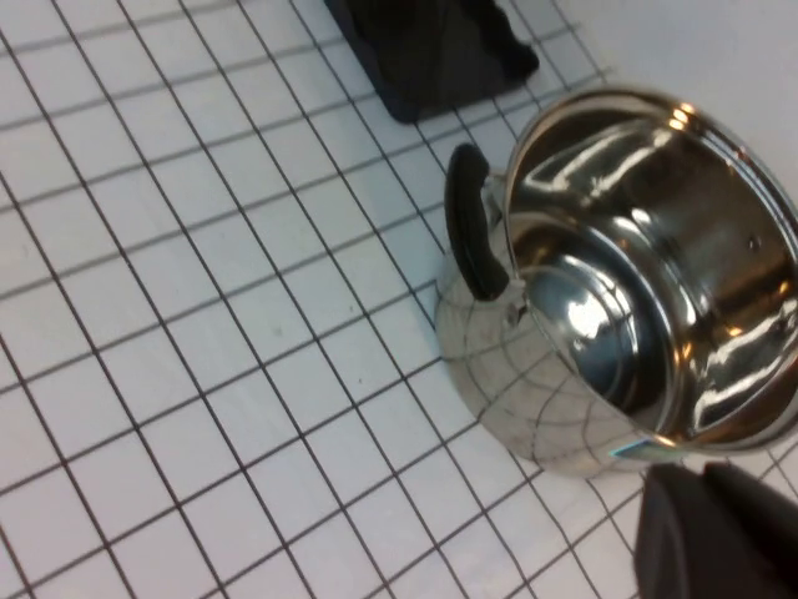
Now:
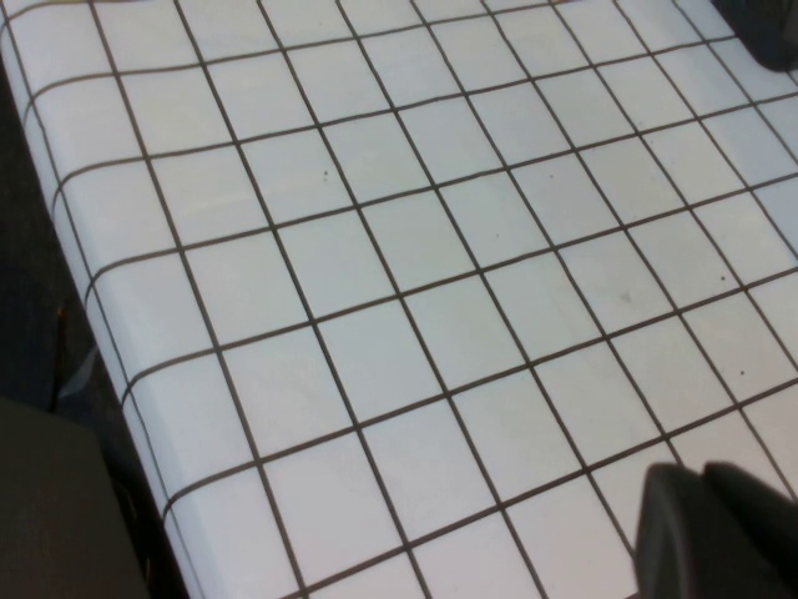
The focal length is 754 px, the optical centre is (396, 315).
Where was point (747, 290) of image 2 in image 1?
[368, 311]
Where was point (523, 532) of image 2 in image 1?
[192, 515]
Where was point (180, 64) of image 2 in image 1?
out of view
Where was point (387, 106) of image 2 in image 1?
[77, 179]
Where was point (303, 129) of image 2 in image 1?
[2, 207]
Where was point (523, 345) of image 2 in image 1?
[195, 374]
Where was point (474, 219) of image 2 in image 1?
[156, 274]
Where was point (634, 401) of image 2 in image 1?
[279, 407]
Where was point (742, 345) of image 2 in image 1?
[361, 354]
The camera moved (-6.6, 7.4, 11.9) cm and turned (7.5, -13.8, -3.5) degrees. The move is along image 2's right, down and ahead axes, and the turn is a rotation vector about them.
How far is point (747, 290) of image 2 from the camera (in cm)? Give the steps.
Match in image 1: (368, 311)
Lens distortion: small
Corrected for the turn = (368, 311) rotated by (-7.5, 13.8, 3.5) degrees = (550, 415)
Disparity in x = 550 − 747 = -197 px
Pixels from centre = 550 − 396 = 154 px
Depth = (focal length × move right − pixels from centre × move ahead) / disparity = (754 × (-6.6) − 154 × 11.9) / (-197) = (-4976.4 − 1832.6) / (-197) = -6809 / (-197) = 34.6 cm
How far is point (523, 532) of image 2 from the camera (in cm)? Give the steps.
Match in image 1: (192, 515)
Lens distortion: small
Corrected for the turn = (192, 515) rotated by (-7.5, 13.8, 3.5) degrees = (359, 608)
Disparity in x = 359 − 523 = -164 px
Pixels from centre = 359 − 396 = -37 px
Depth = (focal length × move right − pixels from centre × move ahead) / disparity = (754 × (-6.6) − (-37) × 11.9) / (-164) = (-4976.4 − (-440.3)) / (-164) = -4536.1 / (-164) = 27.7 cm
